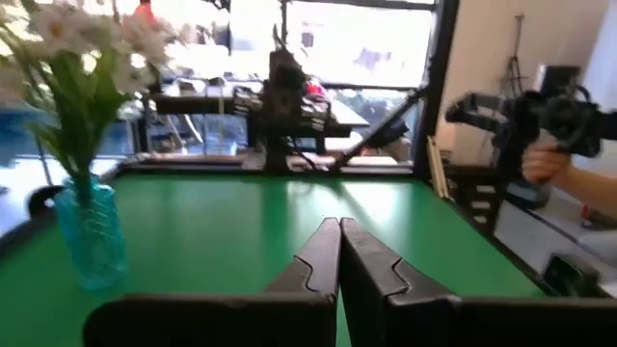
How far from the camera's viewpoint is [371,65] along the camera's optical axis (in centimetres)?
282.7

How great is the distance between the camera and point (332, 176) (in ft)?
2.475

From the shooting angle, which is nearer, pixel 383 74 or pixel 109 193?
pixel 109 193

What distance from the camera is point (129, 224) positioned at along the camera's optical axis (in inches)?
19.83

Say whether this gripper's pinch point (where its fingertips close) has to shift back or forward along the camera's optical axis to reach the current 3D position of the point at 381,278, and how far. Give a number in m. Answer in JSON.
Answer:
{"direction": "back", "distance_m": 0.046}

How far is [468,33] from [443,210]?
2838mm

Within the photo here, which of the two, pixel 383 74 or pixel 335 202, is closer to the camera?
pixel 335 202

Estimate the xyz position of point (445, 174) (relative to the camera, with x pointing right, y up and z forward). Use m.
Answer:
(0.342, 0.004, 0.793)

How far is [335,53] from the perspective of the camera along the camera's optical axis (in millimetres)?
2783

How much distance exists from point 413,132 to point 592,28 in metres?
2.811

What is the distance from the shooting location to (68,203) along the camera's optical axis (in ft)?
1.071

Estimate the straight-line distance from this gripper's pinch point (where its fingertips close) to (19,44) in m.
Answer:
0.314

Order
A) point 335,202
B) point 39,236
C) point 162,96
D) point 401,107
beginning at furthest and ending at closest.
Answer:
1. point 162,96
2. point 401,107
3. point 335,202
4. point 39,236

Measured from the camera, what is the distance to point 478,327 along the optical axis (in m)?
0.035

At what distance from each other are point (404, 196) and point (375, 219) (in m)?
0.142

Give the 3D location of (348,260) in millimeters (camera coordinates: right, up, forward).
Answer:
(10, -23, 84)

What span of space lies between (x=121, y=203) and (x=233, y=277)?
0.309 metres

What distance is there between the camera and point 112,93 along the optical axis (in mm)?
298

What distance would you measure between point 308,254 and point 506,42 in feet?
11.064

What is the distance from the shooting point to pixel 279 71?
545 mm

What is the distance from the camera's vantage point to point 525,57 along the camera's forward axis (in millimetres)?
2694

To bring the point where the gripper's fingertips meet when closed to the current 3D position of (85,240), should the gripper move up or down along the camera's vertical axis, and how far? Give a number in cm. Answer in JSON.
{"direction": "down", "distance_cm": 5.3}

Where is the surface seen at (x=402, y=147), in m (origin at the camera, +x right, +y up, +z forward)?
(0.236, 0.074, 0.810)

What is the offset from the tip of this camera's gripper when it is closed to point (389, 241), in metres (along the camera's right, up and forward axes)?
(0.115, -0.085, 0.389)

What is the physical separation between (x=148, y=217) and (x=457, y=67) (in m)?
3.117

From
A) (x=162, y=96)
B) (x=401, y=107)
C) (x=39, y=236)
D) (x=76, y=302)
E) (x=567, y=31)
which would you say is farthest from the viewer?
(x=567, y=31)

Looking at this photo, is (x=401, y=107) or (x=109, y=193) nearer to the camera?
(x=109, y=193)
